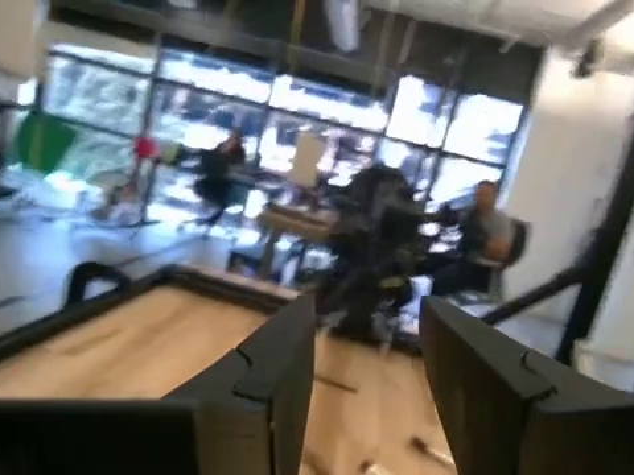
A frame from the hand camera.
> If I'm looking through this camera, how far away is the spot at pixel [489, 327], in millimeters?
84 millimeters
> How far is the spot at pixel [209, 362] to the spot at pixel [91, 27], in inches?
181.8 inches
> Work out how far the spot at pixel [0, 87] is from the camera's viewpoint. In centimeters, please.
364.4 centimeters
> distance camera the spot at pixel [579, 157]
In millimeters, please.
3670 millimeters
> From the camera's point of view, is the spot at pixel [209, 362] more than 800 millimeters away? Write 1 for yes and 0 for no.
0
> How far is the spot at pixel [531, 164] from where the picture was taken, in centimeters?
373.5 centimeters
